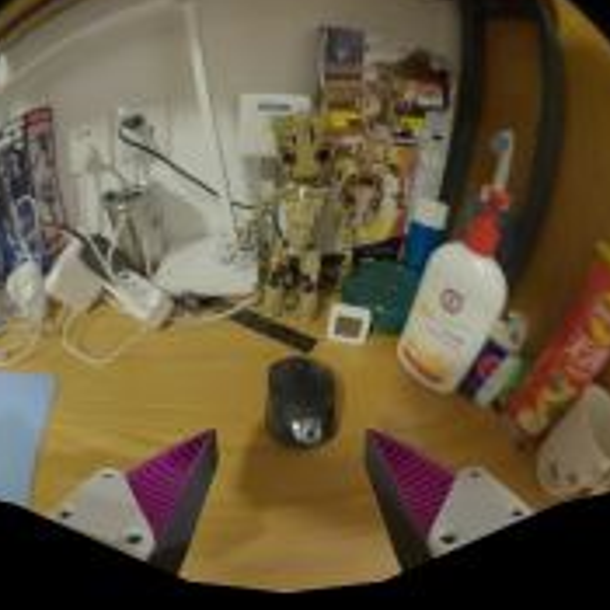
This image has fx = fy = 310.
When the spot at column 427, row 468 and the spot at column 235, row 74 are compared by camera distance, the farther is the spot at column 235, row 74.
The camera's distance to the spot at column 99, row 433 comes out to 8.5 in.
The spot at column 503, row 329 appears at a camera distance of 13.9 in.
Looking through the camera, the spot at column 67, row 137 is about 12.0 in away.
